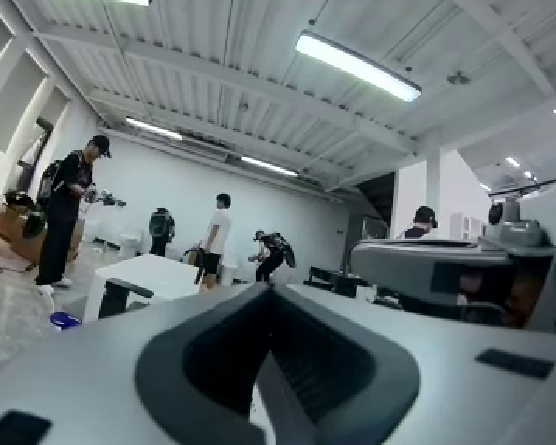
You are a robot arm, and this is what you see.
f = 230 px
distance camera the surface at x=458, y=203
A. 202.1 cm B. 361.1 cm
B
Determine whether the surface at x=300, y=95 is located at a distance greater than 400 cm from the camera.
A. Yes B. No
B
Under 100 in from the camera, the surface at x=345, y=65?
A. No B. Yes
B
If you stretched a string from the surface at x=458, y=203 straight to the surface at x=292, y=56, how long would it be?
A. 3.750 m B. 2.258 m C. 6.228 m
A
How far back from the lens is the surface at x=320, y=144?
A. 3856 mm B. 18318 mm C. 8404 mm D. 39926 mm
A
